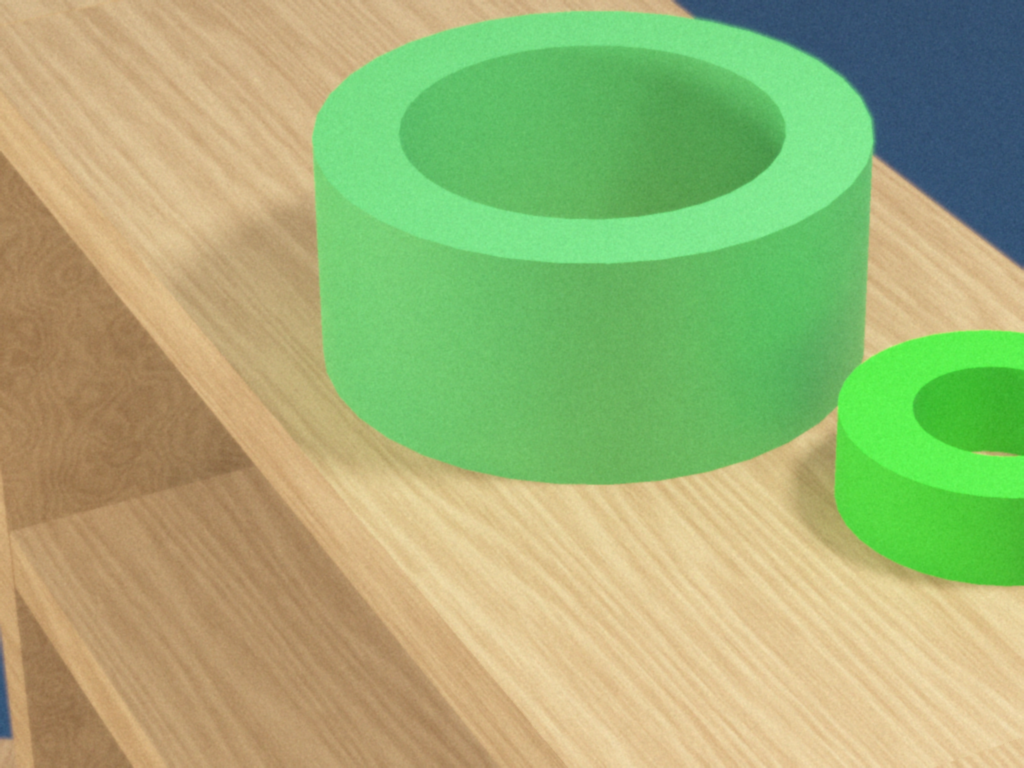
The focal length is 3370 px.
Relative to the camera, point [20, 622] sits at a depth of 35.6 inches.
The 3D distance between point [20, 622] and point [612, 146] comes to 10.9 inches.
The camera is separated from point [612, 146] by 27.7 inches.
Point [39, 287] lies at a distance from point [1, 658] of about 59.9 inches.
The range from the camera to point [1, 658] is 92.4 inches.
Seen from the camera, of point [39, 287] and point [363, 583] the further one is point [39, 287].
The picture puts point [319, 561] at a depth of 34.5 inches.
